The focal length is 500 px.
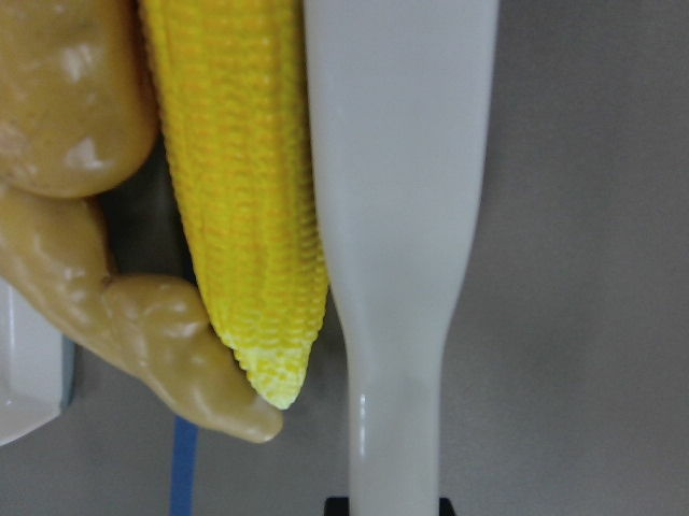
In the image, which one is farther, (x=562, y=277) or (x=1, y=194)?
(x=562, y=277)

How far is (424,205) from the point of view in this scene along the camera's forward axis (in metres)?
0.108

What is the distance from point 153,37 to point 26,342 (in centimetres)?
14.3

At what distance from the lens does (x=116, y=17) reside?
0.124m

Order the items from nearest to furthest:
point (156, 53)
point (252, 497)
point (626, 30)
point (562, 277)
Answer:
point (156, 53)
point (626, 30)
point (562, 277)
point (252, 497)

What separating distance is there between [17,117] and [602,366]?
0.676ft

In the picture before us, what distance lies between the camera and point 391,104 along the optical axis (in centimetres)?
10.2

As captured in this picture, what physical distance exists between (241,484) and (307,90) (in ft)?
0.592

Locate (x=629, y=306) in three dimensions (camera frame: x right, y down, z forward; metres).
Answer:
(0.101, 0.018, 0.178)

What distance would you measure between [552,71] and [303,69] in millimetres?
80

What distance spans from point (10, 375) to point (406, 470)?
6.91 inches

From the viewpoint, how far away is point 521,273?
176 millimetres

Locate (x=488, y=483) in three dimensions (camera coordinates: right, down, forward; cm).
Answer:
(6.1, 9.8, 21.4)

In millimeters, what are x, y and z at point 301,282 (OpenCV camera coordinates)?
(-13, 8, 145)

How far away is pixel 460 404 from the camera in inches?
7.86

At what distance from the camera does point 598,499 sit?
0.213 m

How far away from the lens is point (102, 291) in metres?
0.157

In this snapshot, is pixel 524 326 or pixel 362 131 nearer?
pixel 362 131

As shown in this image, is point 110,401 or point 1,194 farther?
point 110,401

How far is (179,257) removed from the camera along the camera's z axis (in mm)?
184

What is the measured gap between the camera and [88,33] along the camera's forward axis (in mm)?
122

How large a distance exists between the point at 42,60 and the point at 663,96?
0.174 metres

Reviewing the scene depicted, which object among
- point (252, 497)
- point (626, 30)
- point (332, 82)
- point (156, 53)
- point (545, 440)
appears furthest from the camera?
point (252, 497)
